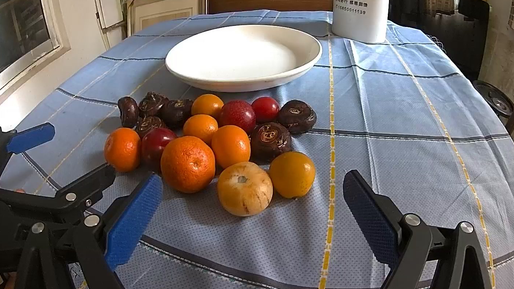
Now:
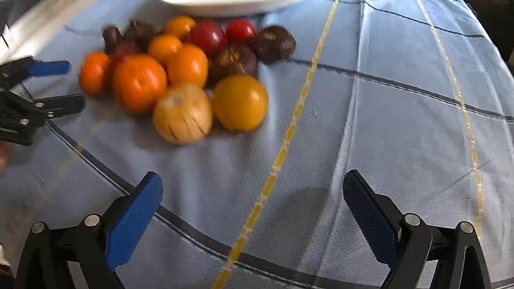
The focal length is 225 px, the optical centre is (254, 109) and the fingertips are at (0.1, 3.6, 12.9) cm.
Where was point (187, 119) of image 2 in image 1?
[259, 195]
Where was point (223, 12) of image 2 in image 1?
[241, 88]
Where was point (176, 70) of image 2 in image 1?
[225, 150]
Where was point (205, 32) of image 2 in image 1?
[240, 111]
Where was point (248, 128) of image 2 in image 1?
[304, 193]
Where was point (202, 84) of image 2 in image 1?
[248, 159]
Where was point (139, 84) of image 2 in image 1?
[195, 165]
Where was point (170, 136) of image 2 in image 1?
[242, 210]
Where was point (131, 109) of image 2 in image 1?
[187, 188]
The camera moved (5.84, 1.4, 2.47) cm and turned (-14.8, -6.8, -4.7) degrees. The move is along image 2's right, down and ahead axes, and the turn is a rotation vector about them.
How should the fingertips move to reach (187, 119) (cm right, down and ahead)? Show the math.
In image 1: (259, 195)
Lens distortion: small
Corrected for the turn = (259, 195) rotated by (14.8, 6.8, 4.7) degrees = (280, 135)
Parallax in x = 280 - 187 = 93 px
Pixels from centre = 280 - 254 = 26 px
Depth = (focal length · move right - pixels from centre · move ahead) / parallax = (225 · 5.84 - 26 · 2.47) / 93 = (1314 - 64.22) / 93 = 1249.78 / 93 = 13.4 cm
Right of the camera = (x - centre x) · depth / focal length = (187 - 254) · 13.4 / 225 = -4.0 cm
Down from the camera = (y - centre y) · depth / focal length = (119 - 109) · 13.4 / 225 = 0.6 cm
Offset = (right, down, depth) - fingertips = (-4.0, 0.6, 13.4) - (0.1, 3.6, 12.9) = (-4.1, -3.0, 0.5) cm
Between the fingers? no
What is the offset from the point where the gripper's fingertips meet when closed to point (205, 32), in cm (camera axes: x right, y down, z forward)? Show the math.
In image 1: (240, 111)
Lens distortion: small
Corrected for the turn = (240, 111) rotated by (14.8, 6.8, 4.7) degrees = (269, 52)
Parallax in x = 269 - 205 = 64 px
Pixels from centre = 269 - 254 = 15 px
Depth = (focal length · move right - pixels from centre · move ahead) / parallax = (225 · 5.84 - 15 · 2.47) / 64 = (1314 - 37.05) / 64 = 1276.95 / 64 = 20.0 cm
Right of the camera ≈ -4.5 cm
Down from the camera ≈ -7.3 cm
Offset = (right, down, depth) - fingertips = (-4.5, -7.3, 20.0) - (0.1, 3.6, 12.9) = (-4.6, -10.9, 7.1) cm
Between the fingers? no
